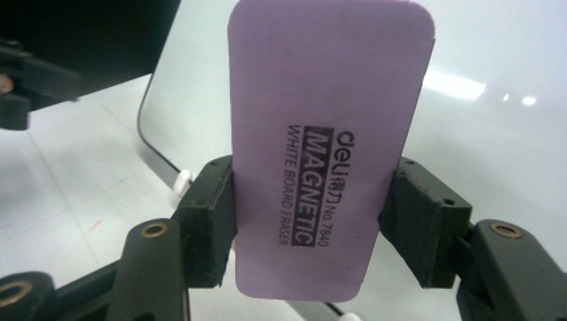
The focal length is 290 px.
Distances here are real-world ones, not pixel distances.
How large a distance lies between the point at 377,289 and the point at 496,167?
0.078 metres

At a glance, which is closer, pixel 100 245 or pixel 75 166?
pixel 100 245

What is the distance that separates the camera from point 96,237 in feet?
0.778

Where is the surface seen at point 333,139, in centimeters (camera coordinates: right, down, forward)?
(1.4, -0.6, 7.9)

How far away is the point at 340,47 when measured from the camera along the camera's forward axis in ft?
0.221

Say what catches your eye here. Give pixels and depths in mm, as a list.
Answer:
- purple eraser (328, 134): 78 mm

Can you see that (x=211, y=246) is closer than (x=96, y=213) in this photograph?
Yes

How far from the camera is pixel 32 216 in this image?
26.0cm

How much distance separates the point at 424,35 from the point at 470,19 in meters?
0.102

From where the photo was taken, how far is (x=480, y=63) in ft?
0.439

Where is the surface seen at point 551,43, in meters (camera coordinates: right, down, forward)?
(0.112, -0.049, 0.120)

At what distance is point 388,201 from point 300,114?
0.128ft

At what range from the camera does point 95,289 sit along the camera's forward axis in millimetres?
61

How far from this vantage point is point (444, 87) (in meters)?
0.141

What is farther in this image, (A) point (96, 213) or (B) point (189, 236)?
(A) point (96, 213)

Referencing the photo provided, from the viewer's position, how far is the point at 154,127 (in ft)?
0.940

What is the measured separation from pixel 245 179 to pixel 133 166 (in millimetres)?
266

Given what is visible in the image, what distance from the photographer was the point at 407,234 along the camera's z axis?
0.082m
